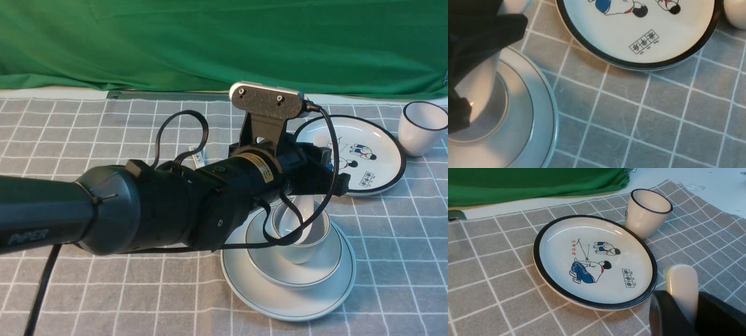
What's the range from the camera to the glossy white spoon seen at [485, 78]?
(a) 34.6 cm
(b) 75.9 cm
(a) 34.6 cm
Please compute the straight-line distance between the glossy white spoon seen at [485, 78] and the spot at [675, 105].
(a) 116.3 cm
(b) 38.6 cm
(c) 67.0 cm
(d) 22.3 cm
(d) 22.3 cm
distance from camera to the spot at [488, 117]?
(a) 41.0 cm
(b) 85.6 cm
(a) 41.0 cm
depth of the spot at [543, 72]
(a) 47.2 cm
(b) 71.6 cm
(a) 47.2 cm
